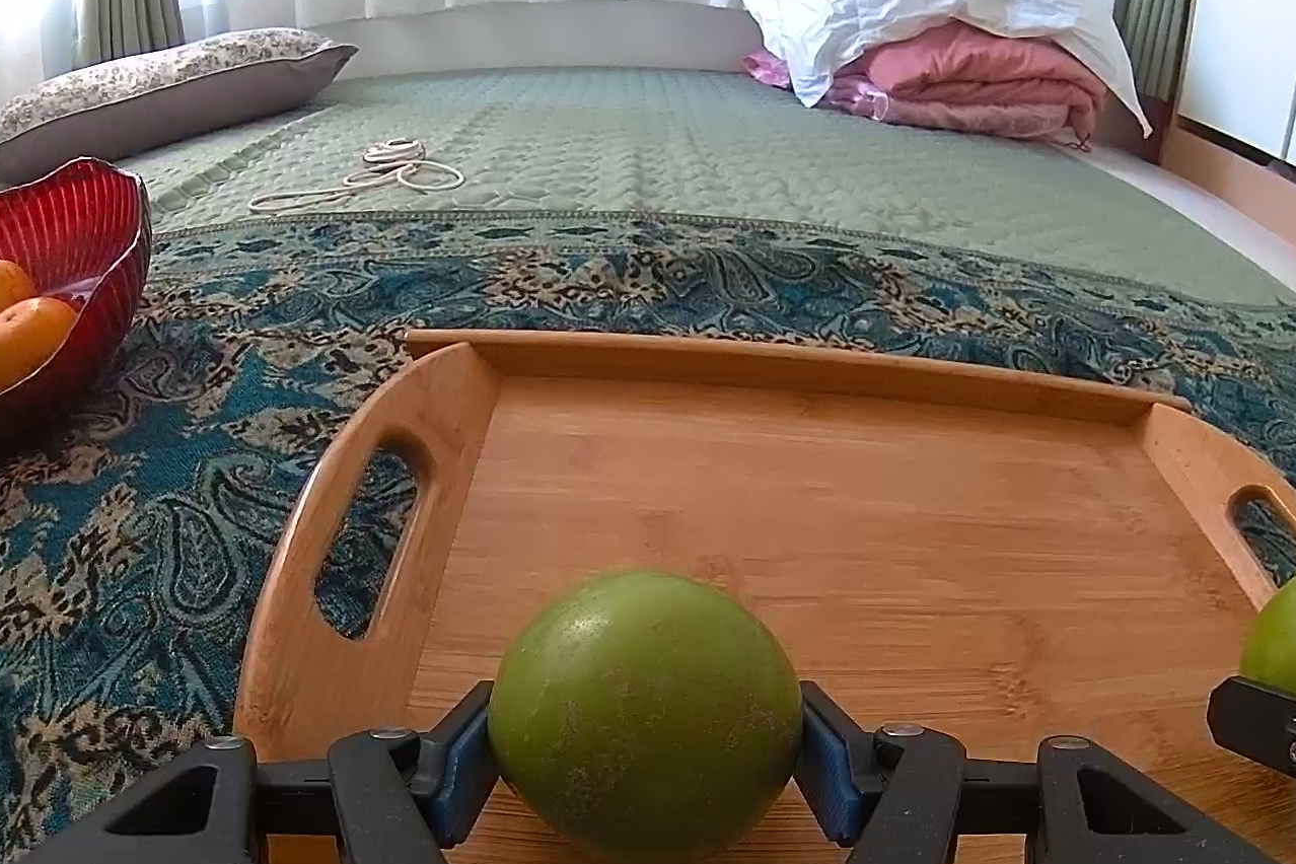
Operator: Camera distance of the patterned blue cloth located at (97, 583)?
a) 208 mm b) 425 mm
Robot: a)
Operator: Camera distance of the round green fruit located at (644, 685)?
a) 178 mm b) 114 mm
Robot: b)
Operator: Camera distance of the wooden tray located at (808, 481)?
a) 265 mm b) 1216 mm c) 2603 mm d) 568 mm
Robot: a)
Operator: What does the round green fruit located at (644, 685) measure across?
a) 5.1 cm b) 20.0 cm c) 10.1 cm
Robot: a)
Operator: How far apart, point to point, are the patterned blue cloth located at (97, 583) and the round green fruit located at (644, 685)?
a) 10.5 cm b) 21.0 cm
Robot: b)
